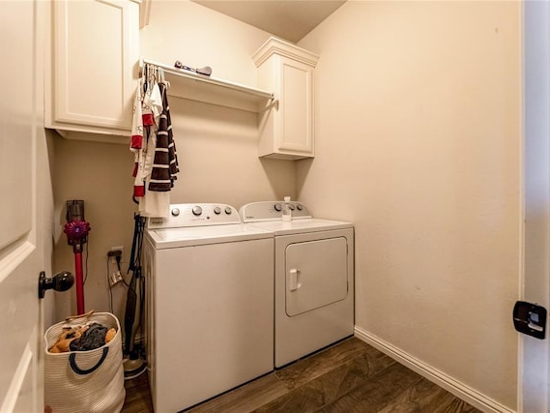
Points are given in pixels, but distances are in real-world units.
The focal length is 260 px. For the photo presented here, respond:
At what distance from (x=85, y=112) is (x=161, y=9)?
1.13m

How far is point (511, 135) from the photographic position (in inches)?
46.5

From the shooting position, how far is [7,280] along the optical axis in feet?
1.26

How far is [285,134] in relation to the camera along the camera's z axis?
225 cm

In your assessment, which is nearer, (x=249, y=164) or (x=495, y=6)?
(x=495, y=6)

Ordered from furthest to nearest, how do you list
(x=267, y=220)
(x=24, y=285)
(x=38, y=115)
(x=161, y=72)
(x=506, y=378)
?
(x=267, y=220)
(x=161, y=72)
(x=506, y=378)
(x=38, y=115)
(x=24, y=285)

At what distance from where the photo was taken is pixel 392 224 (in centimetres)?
173

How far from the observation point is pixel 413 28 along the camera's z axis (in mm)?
1597

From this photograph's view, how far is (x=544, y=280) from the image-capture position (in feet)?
1.26

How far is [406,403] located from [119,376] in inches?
59.3

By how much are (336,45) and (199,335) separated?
92.9 inches

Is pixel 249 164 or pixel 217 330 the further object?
pixel 249 164

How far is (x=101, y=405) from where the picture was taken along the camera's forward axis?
125 cm

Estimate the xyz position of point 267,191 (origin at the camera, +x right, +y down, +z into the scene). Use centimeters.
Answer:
(-7, -14, 252)

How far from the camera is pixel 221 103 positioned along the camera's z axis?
2.23 meters

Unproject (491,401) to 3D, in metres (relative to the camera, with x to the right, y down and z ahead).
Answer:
(1.09, 0.98, 1.27)

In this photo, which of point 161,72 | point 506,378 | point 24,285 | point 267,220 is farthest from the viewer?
point 267,220

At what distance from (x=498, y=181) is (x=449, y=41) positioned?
32.8 inches

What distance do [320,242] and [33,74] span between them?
1.58m

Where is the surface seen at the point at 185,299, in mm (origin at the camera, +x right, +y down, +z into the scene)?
(-458, 476, 1346)

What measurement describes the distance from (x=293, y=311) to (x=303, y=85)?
189 centimetres

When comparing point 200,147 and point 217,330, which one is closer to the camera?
point 217,330

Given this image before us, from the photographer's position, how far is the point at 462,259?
1.38 metres
